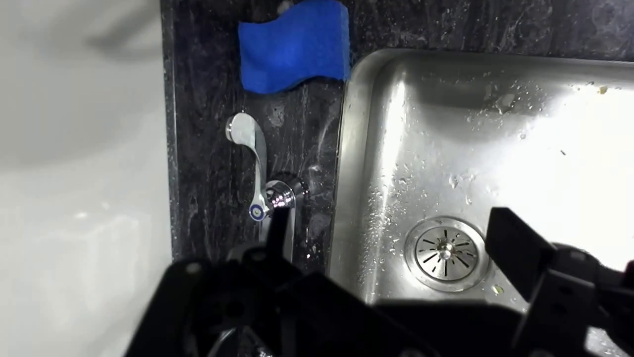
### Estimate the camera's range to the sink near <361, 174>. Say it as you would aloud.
Forty-eight centimetres.

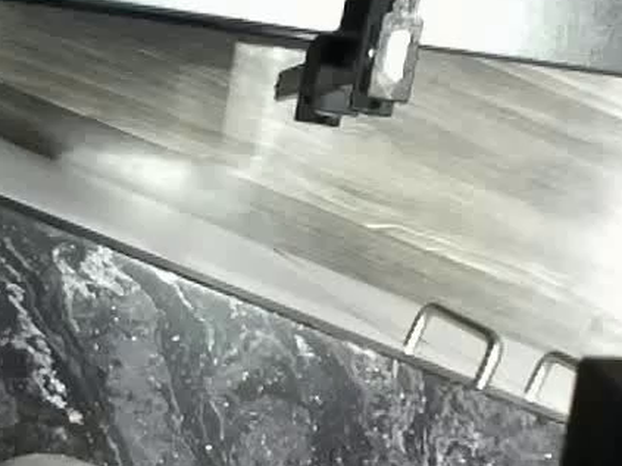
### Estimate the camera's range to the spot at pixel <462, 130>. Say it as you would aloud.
Fifty-five centimetres.

